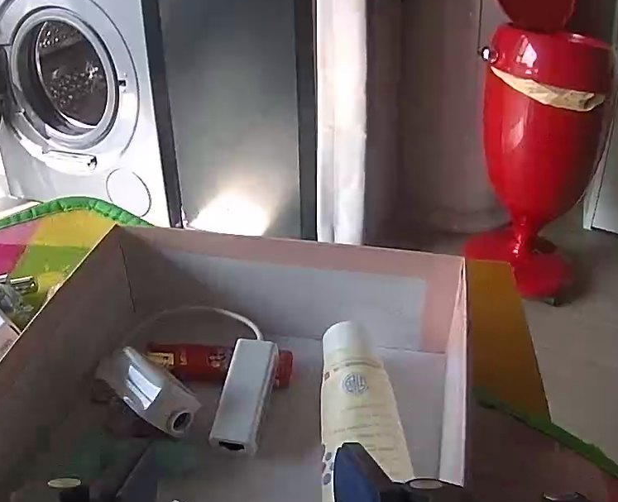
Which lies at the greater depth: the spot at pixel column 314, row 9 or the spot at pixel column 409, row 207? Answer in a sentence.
Out of the spot at pixel column 314, row 9 and the spot at pixel column 409, row 207, the one further from the camera is the spot at pixel column 409, row 207.
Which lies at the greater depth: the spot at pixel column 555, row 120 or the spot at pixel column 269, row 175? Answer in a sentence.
Out of the spot at pixel column 555, row 120 and the spot at pixel column 269, row 175, the one further from the camera is the spot at pixel column 269, row 175.
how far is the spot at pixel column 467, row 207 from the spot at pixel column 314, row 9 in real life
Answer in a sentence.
The direct distance between the spot at pixel column 314, row 9 and the spot at pixel column 467, row 207 works out to 2.0 feet.
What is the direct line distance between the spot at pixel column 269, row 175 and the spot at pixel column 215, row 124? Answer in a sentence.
The 3D distance between the spot at pixel column 269, row 175 and the spot at pixel column 215, row 124 comes to 0.5 feet.
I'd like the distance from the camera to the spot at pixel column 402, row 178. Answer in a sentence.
The z-distance from the camera to the spot at pixel column 402, row 178 is 4.7 feet.
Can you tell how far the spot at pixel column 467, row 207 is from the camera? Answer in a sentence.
From the viewpoint of this photo, the spot at pixel column 467, row 207 is 4.7 feet away.
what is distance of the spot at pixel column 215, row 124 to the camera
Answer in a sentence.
The camera sees the spot at pixel column 215, row 124 at a depth of 4.3 feet.
